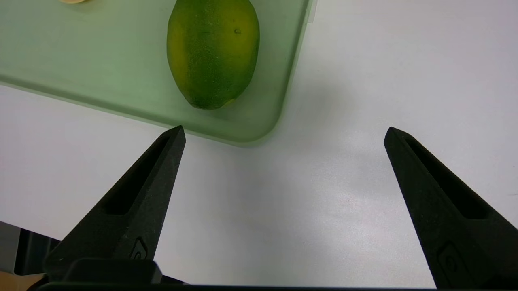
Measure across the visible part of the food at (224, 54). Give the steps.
True size ≈ 5.8 cm
Edge pixels: (167, 54), (257, 54)
Size in pixels = 257 − 167 = 90 px
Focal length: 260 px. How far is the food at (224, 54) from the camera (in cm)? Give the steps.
Depth = focal length × true size ÷ size in pixels = 260 × 5.8 ÷ 90 = 16.8 cm
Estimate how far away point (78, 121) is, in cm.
24.5
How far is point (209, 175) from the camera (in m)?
0.23
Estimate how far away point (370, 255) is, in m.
0.22
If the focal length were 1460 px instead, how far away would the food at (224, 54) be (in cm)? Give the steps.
Depth = focal length × true size ÷ size in pixels = 1460 × 5.8 ÷ 90 = 94.1 cm
